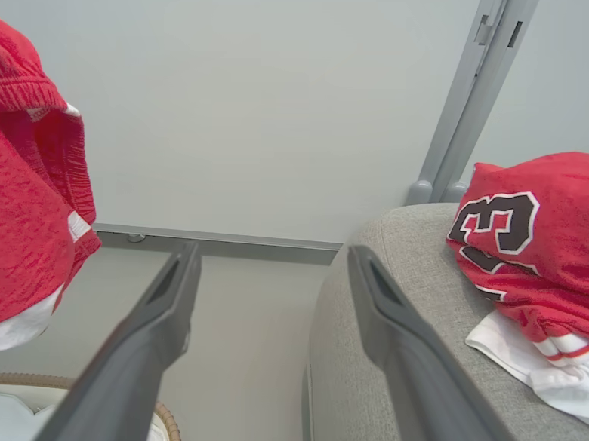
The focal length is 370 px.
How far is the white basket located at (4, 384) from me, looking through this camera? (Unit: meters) The z-distance from the camera to the white basket located at (4, 384) is 0.377 meters.
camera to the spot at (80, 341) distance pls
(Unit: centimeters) The spot at (80, 341) appears at a camera distance of 58.7 centimeters.
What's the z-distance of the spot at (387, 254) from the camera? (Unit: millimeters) From the viewpoint of this photo, the spot at (387, 254) is 359 millimeters away.
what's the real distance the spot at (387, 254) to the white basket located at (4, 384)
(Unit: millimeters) The spot at (387, 254) and the white basket located at (4, 384) sit about 441 millimeters from each other.
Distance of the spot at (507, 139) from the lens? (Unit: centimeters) The camera is separated from the spot at (507, 139) by 64.9 centimeters.
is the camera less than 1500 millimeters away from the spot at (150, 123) yep
